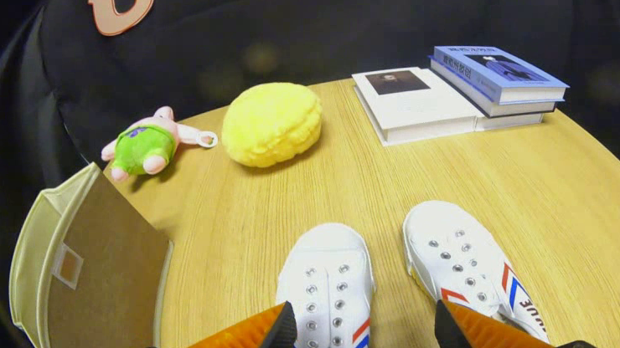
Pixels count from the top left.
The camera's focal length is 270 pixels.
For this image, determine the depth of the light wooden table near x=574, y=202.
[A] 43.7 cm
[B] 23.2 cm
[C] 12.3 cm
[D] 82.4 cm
B
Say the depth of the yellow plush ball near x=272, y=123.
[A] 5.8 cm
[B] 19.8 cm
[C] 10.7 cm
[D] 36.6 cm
D
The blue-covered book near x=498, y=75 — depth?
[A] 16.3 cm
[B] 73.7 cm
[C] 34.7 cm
C
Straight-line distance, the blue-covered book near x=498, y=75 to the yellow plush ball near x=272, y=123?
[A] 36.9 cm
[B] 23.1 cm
A
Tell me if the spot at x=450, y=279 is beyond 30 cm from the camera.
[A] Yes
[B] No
B
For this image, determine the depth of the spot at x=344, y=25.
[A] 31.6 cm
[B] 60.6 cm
B
